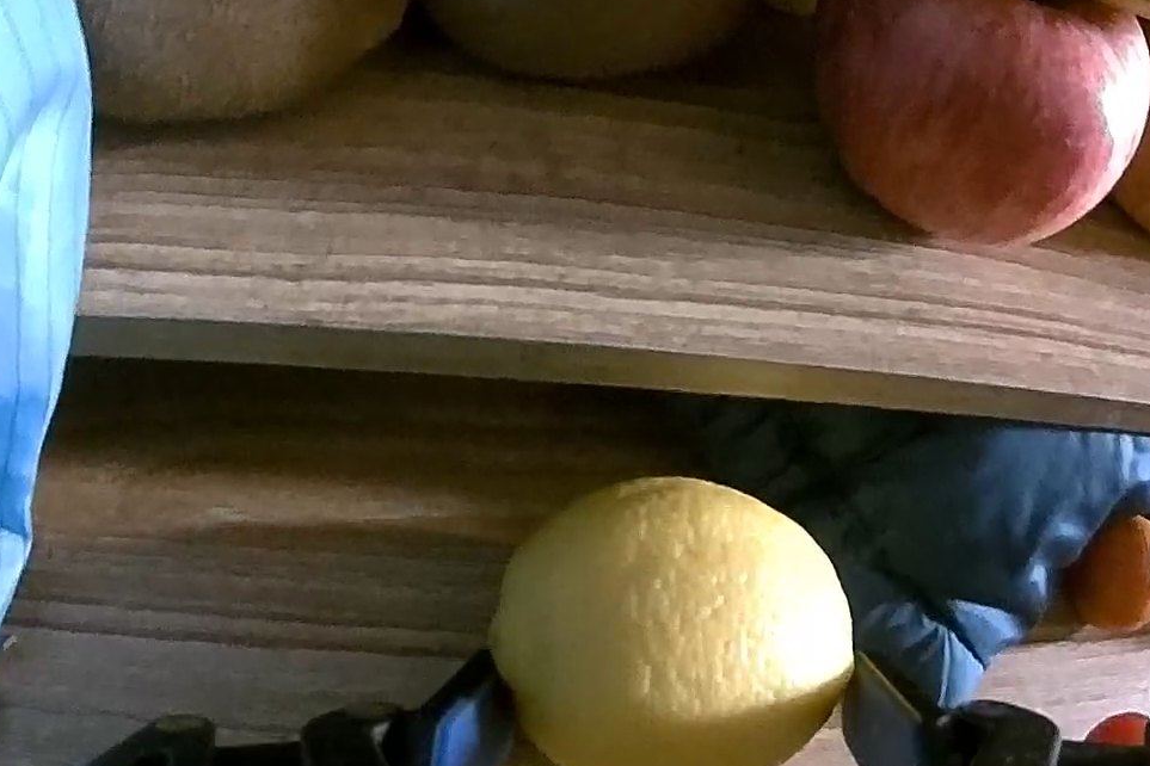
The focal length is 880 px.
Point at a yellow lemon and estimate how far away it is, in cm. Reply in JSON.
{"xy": [671, 631], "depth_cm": 11.5}
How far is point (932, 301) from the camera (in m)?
0.149
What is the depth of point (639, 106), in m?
0.151
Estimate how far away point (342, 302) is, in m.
0.119
